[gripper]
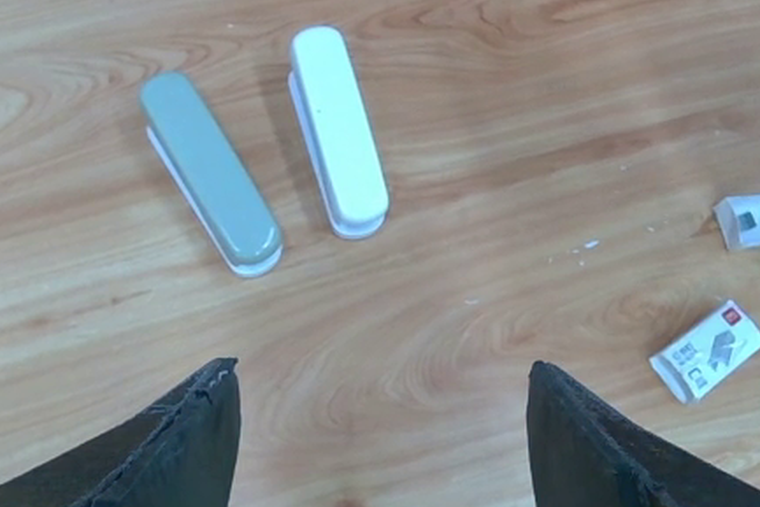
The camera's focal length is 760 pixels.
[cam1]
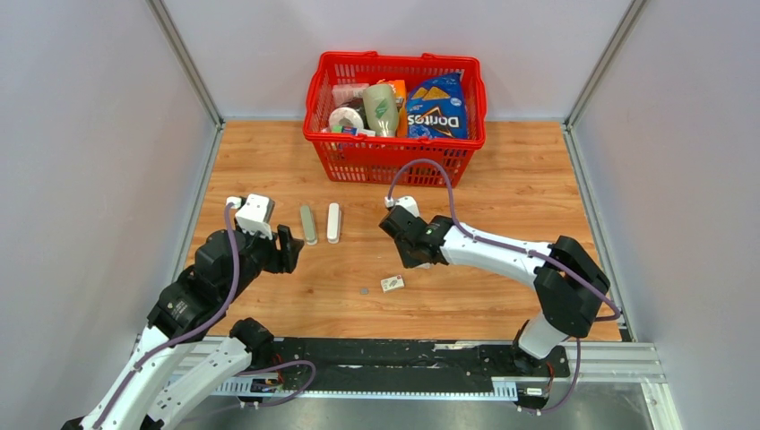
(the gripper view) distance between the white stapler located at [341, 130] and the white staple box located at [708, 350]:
223 mm.
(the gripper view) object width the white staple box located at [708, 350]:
31 mm.
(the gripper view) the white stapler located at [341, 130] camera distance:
380 mm.
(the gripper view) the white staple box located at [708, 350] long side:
58 mm.
